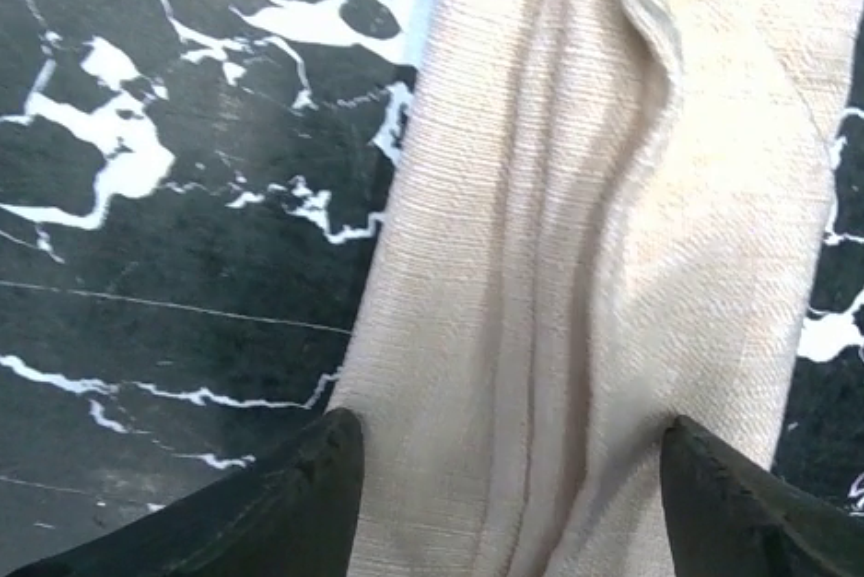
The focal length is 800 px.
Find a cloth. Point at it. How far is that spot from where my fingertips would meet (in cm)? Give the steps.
Where the fingertips would meet: pixel (507, 425), depth ≈ 14.9 cm
Cloth: pixel (612, 198), depth ≈ 13.2 cm
Forward = object depth - fingertip depth = 13.2 - 14.9 = -1.7 cm
Right of the fingertips ≈ 1.8 cm
Down from the fingertips ≈ -3.9 cm
Total distance = sqrt(forward^2 + right^2 + down^2) = sqrt((-1.7)^2 + 1.8^2 + (-3.9)^2) = 4.6 cm
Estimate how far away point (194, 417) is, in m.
0.145
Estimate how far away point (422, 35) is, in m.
0.134
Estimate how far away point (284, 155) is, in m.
0.135
